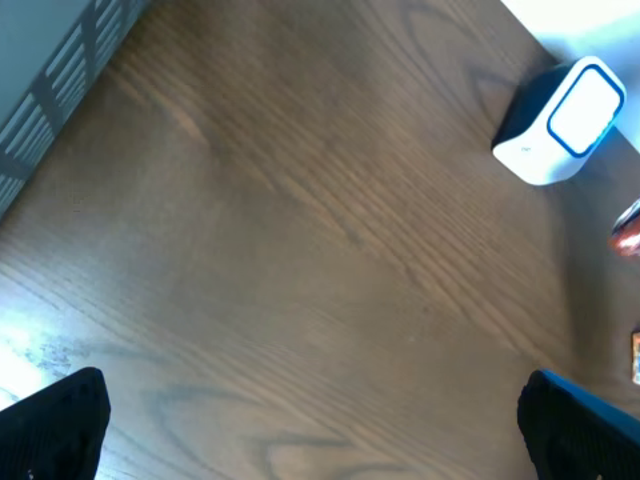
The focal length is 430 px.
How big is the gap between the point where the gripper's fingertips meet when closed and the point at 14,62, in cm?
15.4

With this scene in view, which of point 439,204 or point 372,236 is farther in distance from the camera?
point 439,204

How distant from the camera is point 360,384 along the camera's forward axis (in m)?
0.46

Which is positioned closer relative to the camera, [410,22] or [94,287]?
[94,287]

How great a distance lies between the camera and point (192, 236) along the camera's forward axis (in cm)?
38.7

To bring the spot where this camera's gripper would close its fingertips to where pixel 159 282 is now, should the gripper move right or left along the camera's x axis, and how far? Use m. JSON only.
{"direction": "left", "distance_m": 0.138}

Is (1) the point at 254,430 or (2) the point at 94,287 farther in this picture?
(1) the point at 254,430

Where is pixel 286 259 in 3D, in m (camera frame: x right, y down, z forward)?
(-0.033, 0.019, 0.424)

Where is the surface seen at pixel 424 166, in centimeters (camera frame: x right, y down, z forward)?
(11.7, -8.2, 48.6)

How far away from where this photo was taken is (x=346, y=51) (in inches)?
17.48

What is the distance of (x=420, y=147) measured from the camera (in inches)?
19.03

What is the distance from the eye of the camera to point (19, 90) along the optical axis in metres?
0.16

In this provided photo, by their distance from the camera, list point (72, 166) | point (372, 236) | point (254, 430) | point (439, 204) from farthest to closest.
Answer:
point (439, 204) > point (372, 236) > point (254, 430) > point (72, 166)

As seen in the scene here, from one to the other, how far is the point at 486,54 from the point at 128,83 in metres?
0.40

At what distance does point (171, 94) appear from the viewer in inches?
14.84

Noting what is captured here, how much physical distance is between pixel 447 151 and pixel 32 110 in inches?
16.38

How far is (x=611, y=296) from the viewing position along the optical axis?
2.038 feet

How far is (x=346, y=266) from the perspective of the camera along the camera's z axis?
45.0cm

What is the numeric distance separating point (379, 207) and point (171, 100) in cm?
23.0

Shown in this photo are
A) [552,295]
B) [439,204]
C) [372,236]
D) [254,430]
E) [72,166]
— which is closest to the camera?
[72,166]

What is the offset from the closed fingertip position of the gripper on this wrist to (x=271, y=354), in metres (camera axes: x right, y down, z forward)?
(-0.045, 0.077, 0.325)

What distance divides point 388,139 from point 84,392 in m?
0.42

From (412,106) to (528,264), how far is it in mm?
254

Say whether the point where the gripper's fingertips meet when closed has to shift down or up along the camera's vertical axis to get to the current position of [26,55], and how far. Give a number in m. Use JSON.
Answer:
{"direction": "up", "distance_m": 0.100}

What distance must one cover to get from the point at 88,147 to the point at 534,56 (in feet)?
1.72

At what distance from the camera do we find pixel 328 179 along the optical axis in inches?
17.29

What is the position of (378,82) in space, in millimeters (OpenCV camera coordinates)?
(61, -167, 459)
